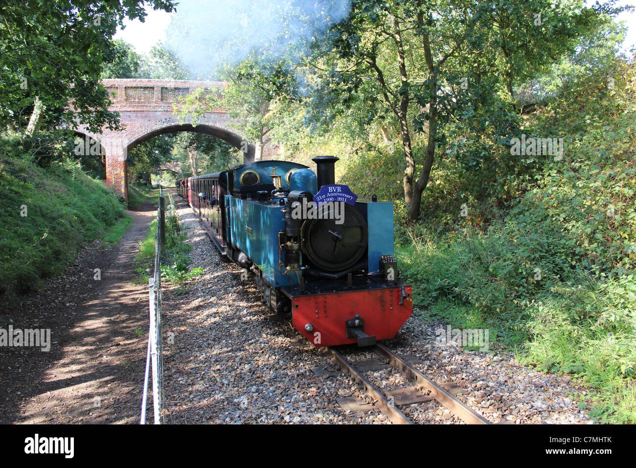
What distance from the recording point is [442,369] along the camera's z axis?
521 cm

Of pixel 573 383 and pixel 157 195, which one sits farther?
pixel 157 195

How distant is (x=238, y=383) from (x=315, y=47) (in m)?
7.97

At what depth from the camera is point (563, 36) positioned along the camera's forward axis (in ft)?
31.2

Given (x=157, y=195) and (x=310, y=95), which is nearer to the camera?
(x=310, y=95)

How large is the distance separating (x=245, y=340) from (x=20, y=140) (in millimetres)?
16463

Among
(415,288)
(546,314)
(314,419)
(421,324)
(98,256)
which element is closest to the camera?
(314,419)

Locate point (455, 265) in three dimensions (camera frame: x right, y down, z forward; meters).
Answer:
(2.66, 0.60, 8.01)

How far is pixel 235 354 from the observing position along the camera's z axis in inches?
232

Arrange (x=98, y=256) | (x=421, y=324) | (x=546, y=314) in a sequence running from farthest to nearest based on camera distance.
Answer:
(x=98, y=256) > (x=421, y=324) > (x=546, y=314)

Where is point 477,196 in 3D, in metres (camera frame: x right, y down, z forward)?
(4.00, -0.94, 10.41)

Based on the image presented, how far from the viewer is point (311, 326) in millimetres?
5547

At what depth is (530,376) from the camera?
16.2ft

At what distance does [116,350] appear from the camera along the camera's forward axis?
6.36m

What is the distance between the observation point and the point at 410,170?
11.4 m

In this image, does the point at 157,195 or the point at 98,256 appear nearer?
the point at 98,256

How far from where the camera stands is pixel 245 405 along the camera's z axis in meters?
4.54

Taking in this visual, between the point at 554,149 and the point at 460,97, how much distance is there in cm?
220

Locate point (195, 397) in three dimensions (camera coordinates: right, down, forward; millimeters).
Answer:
(-1406, 1879, 4777)

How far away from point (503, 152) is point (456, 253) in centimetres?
304

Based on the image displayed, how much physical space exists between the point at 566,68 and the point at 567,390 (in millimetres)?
22986

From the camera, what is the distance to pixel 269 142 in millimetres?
27688

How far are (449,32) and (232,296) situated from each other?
8629mm
